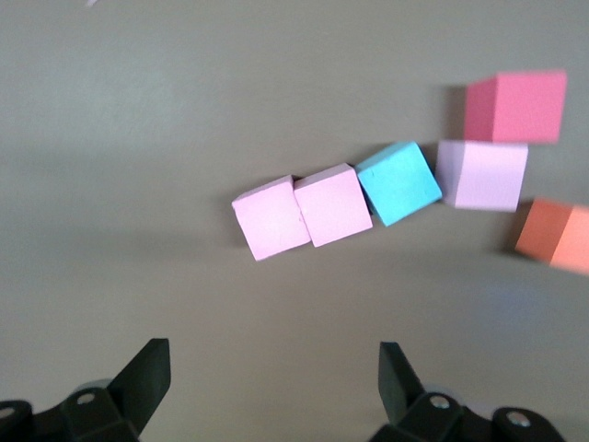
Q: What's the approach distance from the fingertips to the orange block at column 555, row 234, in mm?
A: 197 mm
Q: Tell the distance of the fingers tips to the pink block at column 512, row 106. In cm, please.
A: 30.8 cm
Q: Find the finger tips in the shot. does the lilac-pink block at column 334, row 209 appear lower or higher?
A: Higher
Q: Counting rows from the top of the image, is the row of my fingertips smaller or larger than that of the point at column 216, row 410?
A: Smaller
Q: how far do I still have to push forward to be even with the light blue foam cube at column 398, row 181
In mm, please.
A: 181 mm
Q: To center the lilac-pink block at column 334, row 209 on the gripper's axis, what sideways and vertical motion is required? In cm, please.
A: Right by 4.5 cm / up by 6.1 cm
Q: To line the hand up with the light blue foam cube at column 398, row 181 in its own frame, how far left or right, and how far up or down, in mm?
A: Right by 105 mm / up by 87 mm
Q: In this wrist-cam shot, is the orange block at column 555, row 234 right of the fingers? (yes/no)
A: Yes
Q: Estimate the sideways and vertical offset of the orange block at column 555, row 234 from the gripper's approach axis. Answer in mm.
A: Right by 271 mm / up by 36 mm
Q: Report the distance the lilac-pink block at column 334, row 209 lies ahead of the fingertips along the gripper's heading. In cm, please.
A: 18.1 cm
